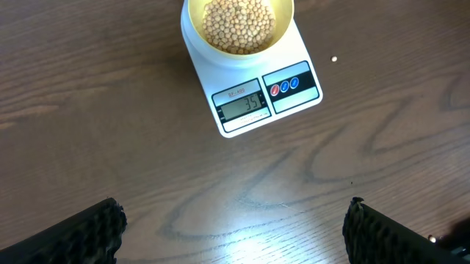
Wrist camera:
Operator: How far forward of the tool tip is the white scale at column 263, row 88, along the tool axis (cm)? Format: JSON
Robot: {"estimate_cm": 24}
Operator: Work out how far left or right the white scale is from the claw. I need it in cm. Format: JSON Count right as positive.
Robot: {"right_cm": 4}
